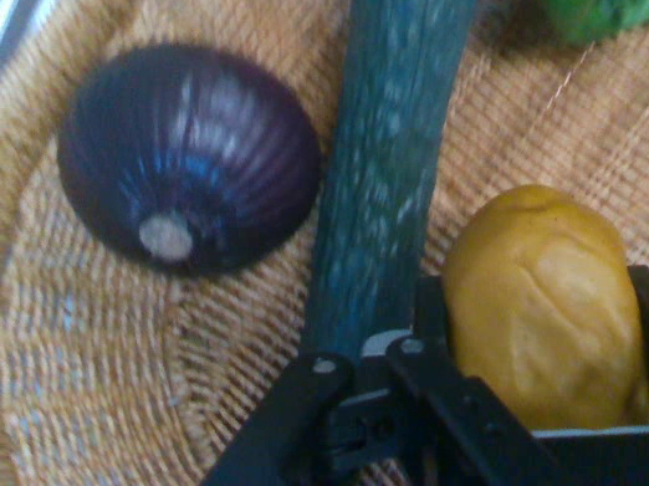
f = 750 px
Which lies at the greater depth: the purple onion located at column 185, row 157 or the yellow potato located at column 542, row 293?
the purple onion
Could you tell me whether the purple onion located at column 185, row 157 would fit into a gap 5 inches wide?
yes
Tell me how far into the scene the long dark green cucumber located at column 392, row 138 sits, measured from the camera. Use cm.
22 centimeters
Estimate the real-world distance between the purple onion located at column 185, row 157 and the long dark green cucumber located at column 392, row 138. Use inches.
2 inches
